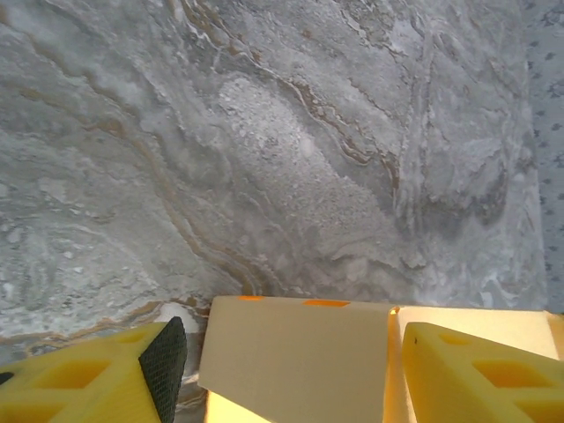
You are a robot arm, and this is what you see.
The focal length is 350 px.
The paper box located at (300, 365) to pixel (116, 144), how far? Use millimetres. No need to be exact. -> 116 mm.
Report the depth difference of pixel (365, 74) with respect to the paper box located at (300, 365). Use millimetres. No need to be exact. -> 145 mm.
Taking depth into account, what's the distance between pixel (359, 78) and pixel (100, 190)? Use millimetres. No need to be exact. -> 196 mm.
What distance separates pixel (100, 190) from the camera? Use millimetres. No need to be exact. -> 142 mm.
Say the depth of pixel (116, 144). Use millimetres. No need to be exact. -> 147 mm.
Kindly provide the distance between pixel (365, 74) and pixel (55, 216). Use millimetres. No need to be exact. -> 223 mm.
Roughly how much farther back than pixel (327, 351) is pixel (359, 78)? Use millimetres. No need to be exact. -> 147 mm.
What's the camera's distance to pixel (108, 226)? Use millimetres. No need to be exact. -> 144 mm.
